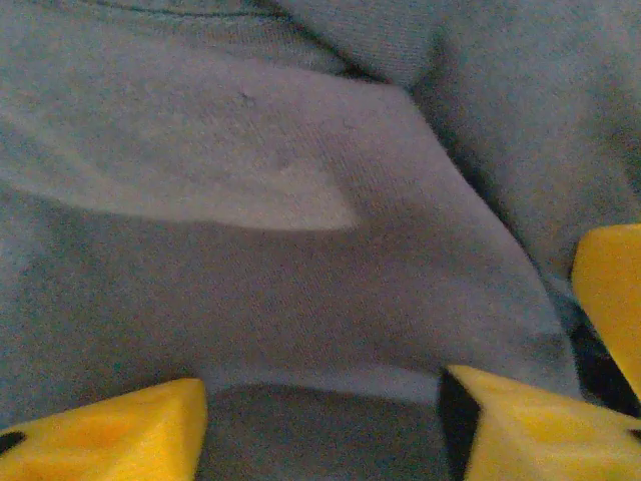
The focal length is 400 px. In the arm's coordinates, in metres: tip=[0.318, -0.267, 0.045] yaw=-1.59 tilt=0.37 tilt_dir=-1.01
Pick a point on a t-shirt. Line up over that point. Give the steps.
T-shirt: at (300, 251)
Spot straight below the gripper: (313, 372)
Gap right in the picture: about -0.001 m
Gap up in the picture: about 0.031 m
Picture right, in the arm's axes = (cos(yaw), sin(yaw)) = (cos(-1.59), sin(-1.59)) = (-0.019, -1.000)
Picture up, in the arm's axes = (-sin(yaw), cos(yaw)) = (1.000, -0.019)
Move = gap right * picture right + gap up * picture up = -0.001 * (-0.019, -1.000) + 0.031 * (1.000, -0.019) = (0.031, 0.000) m
New position = tip + move = (0.318, -0.267) + (0.031, 0.000) = (0.349, -0.267) m
Length of the move = sqrt(0.031^2 + 0.000^2) = 0.031 m
Already lined up (within 0.02 m)? 0.031 >= 0.02, so no
